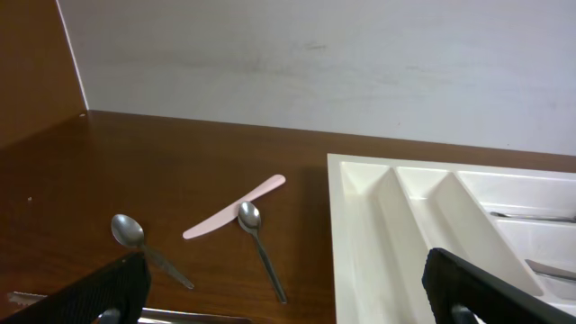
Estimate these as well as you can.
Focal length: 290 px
closest to lens, point [490, 254] or point [251, 65]: point [490, 254]
less depth (point [148, 305] vs point [226, 125]): point [148, 305]
distant one of point [427, 232], point [482, 16]: point [482, 16]
point [219, 207] depth (from camera) (meters): 0.39
